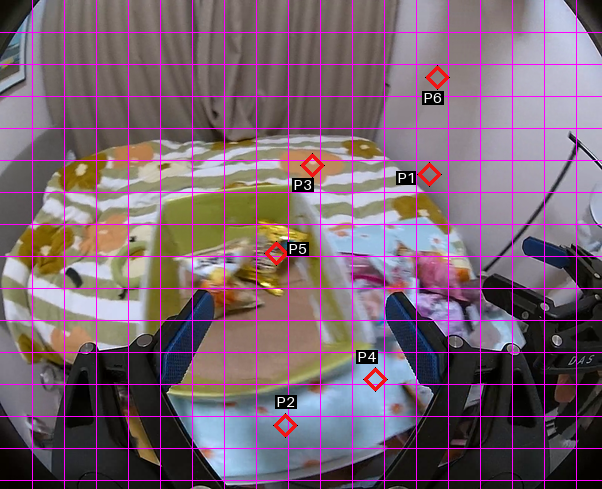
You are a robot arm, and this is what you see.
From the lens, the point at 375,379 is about 29.1cm away.
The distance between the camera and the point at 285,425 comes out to 23.7cm.
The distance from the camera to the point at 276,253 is 38.2cm.
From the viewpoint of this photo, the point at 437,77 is 81.6cm away.
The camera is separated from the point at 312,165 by 100.9cm.
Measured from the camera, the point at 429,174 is 106.8cm away.
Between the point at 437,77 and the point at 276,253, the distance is 116.4cm.
